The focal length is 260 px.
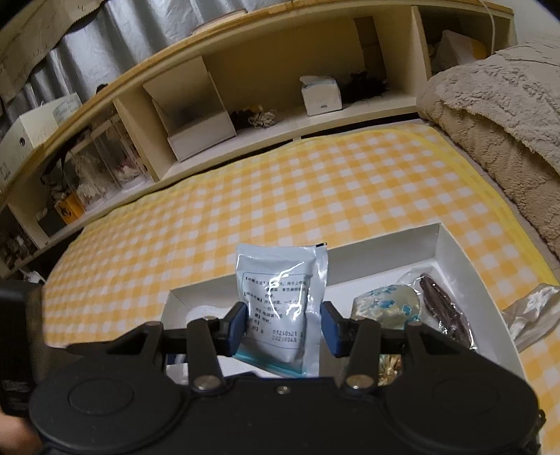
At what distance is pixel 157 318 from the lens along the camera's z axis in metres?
0.32

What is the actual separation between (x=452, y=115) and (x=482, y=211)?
19.7 centimetres

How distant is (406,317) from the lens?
0.18m

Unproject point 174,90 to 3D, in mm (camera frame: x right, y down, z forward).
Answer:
(-294, -400, 554)

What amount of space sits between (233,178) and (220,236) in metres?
0.16

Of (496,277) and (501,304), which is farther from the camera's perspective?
(496,277)

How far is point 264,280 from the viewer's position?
0.14 m

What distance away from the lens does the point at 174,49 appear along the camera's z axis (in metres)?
0.38

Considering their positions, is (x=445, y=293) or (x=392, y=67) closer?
(x=445, y=293)

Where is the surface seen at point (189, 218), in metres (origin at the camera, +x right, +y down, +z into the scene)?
(-0.178, -0.045, 0.458)

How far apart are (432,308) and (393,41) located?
26.59 inches

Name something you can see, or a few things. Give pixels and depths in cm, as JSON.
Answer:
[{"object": "shelf", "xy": [315, 119], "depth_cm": 56.0}, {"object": "pale sealed pouch", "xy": [280, 298], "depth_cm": 13.7}, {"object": "checked sheet", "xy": [280, 196], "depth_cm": 41.9}, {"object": "snack packets", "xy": [403, 308], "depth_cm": 18.8}]

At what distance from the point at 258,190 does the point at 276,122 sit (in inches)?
10.72

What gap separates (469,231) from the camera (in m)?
0.27

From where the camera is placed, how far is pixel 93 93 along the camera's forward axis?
62.8cm

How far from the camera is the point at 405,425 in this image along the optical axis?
3.8cm

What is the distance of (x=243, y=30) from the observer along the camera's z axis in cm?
37.9

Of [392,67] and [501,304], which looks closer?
[501,304]
